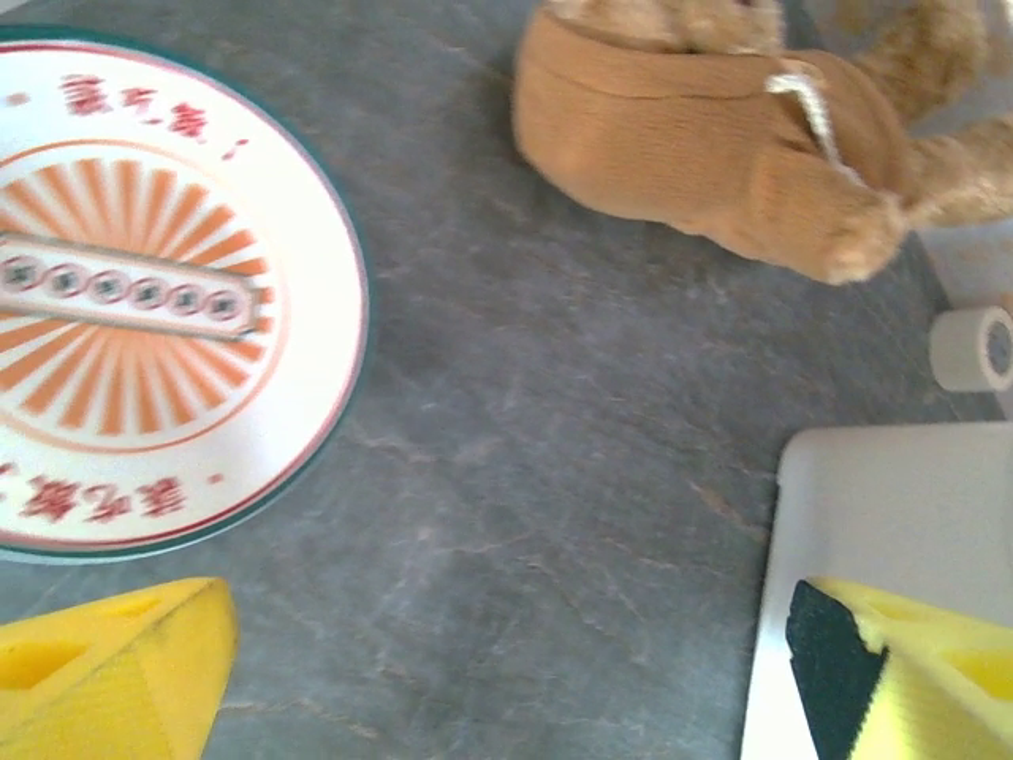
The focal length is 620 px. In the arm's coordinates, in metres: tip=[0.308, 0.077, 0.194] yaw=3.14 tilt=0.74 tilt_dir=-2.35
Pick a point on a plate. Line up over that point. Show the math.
Plate: at (143, 295)
Going straight down, the gripper lands at: (276, 494)
Error right in the picture ≈ -0.045 m
Error up in the picture ≈ 0.075 m
Picture right, in the arm's axes = (cos(yaw), sin(yaw)) = (cos(3.14), sin(3.14)) = (-1.000, 0.002)
Picture up, in the arm's axes = (-sin(yaw), cos(yaw)) = (-0.002, -1.000)
Move = error right × picture right + error up × picture up = -0.045 × (-1.000, 0.002) + 0.075 × (-0.002, -1.000) = (0.045, -0.075) m
New position = tip + move = (0.308, 0.077) + (0.045, -0.075) = (0.353, 0.002) m
Length of the move = √(0.045² + (-0.075)²) = 0.087 m
Lined up before the move (within 0.02 m)? 0.087 ≥ 0.02, so no
